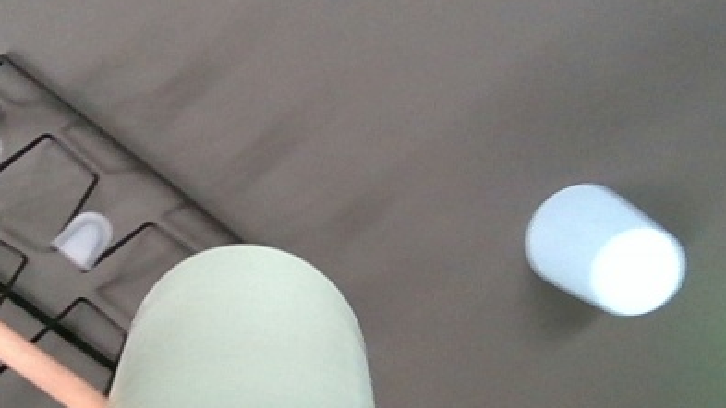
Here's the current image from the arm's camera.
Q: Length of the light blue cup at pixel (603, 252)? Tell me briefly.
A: Estimated 4.2 in.
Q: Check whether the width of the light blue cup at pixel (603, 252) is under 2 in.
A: No
